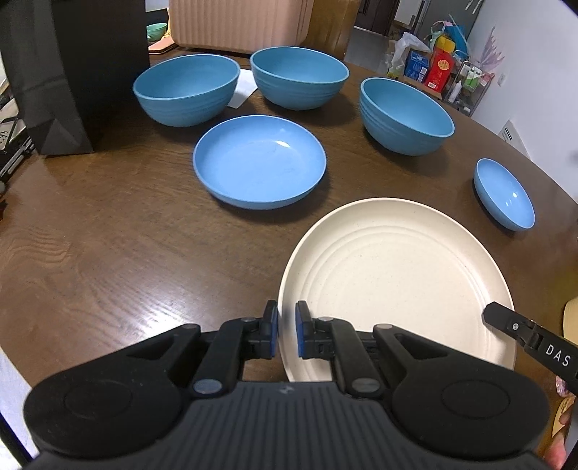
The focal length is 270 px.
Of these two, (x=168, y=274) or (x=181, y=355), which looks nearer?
(x=181, y=355)

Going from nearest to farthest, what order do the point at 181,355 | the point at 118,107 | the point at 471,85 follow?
the point at 181,355 → the point at 118,107 → the point at 471,85

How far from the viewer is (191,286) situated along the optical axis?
23.2 cm

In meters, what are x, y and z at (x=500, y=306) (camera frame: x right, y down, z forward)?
(0.166, 0.052, 0.157)

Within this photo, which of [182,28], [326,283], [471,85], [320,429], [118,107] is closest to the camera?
[320,429]

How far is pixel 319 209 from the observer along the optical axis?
293 millimetres

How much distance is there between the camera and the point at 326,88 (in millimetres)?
322

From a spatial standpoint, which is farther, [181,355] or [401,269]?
[401,269]

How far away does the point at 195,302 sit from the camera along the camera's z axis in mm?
225

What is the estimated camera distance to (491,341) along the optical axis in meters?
0.160

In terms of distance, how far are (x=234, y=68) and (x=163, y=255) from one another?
0.892 feet

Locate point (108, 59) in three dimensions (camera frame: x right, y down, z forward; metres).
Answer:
(-0.264, -0.268, 0.262)

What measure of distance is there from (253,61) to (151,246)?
0.302m

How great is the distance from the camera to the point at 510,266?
29.2 cm

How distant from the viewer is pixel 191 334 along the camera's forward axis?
0.084 meters

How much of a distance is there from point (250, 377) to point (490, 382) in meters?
0.187

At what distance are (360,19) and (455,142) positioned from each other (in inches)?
171.07

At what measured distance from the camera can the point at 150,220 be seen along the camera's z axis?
0.853ft

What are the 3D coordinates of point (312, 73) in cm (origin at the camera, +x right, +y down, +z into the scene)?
(4.3, -28.8, 39.9)

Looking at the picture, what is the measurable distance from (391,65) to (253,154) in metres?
2.261

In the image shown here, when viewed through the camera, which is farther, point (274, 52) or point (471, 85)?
point (471, 85)

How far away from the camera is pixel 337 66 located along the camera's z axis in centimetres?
36.6

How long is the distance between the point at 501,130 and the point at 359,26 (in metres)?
3.496
